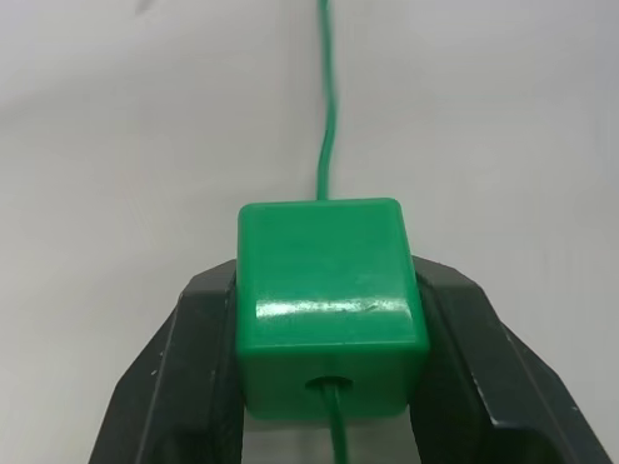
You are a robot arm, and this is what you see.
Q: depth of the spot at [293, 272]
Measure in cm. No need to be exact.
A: 8
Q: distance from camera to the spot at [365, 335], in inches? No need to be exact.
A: 3
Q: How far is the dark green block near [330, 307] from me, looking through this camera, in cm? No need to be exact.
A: 7
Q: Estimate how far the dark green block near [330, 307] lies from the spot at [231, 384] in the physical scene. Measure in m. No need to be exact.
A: 0.02
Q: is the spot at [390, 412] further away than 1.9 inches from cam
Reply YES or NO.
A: YES.
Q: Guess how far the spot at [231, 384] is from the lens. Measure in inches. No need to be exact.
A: 3
